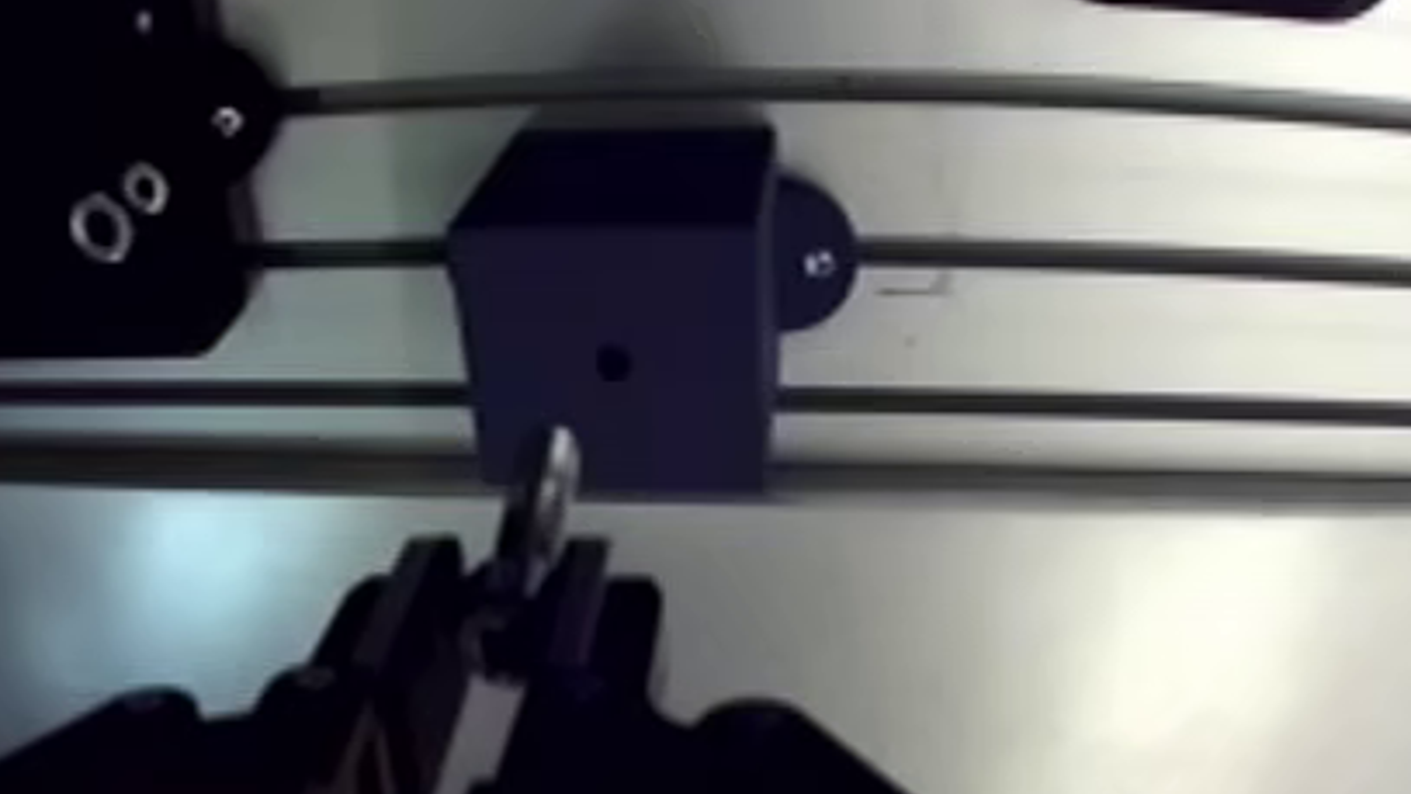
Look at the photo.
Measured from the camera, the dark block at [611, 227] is 30.7 centimeters away.
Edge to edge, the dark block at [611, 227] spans 7.6 centimeters.
